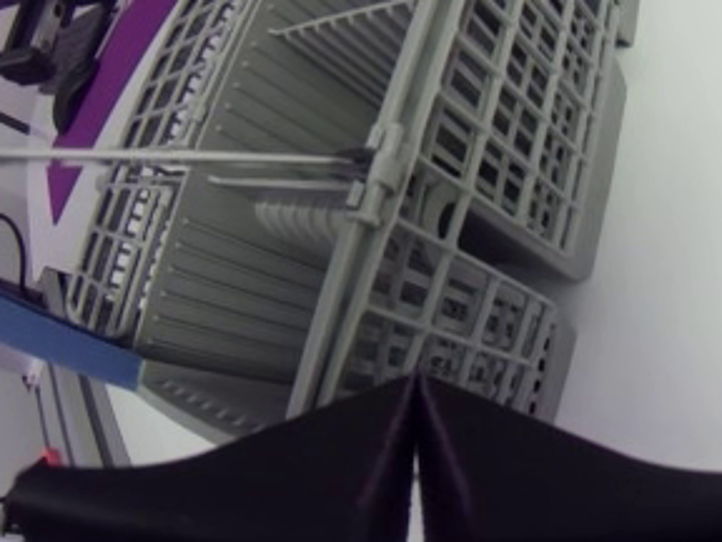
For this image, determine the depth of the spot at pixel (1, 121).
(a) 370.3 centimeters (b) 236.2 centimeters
(b) 236.2 centimeters
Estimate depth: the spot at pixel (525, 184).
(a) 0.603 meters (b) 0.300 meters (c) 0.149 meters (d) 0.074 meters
(c) 0.149 meters
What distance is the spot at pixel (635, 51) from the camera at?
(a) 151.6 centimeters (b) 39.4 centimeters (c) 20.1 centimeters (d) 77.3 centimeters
(c) 20.1 centimeters
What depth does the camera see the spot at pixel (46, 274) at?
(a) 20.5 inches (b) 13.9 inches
(a) 20.5 inches
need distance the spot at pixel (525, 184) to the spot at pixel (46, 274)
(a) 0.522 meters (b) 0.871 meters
(a) 0.522 meters
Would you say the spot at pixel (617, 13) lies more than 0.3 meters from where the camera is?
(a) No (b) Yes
(a) No
